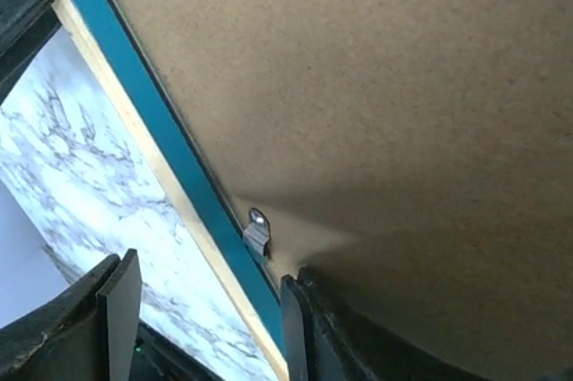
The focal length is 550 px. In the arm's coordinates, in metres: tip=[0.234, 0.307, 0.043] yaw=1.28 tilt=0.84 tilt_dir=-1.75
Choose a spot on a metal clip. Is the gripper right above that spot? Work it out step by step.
Metal clip: at (257, 230)
Where the gripper would land: (254, 245)
Error right in the picture ≈ 0.000 m
Error up in the picture ≈ 0.007 m
Picture right, in the arm's axes = (cos(yaw), sin(yaw)) = (cos(1.28), sin(1.28)) = (0.287, 0.958)
Picture up, in the arm's axes = (-sin(yaw), cos(yaw)) = (-0.958, 0.287)
Move = error right · picture right + error up · picture up = 0.000 · (0.287, 0.958) + 0.007 · (-0.958, 0.287) = (-0.007, 0.002) m
Target = tip + move = (0.234, 0.307) + (-0.007, 0.002) = (0.227, 0.309) m
Distance to move = √((-0.007)² + 0.002²) = 0.007 m
Lined up (within 0.02 m)? 0.007 < 0.02, so yes
